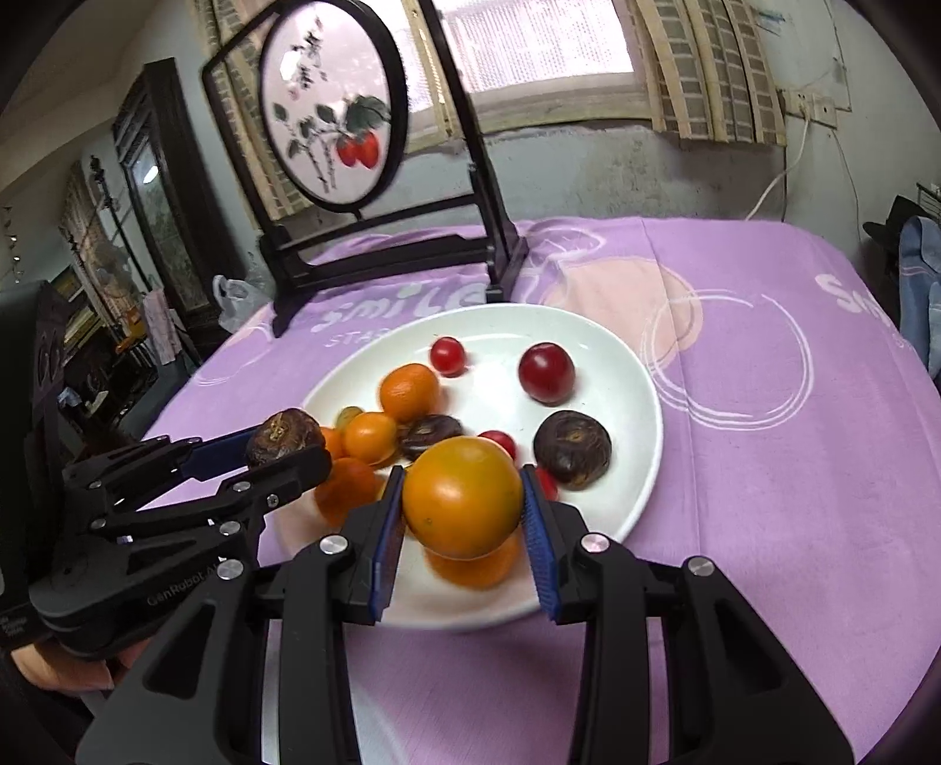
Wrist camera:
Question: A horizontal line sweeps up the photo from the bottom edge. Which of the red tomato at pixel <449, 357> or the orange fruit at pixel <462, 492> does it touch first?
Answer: The orange fruit.

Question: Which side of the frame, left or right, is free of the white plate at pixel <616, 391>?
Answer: Left.

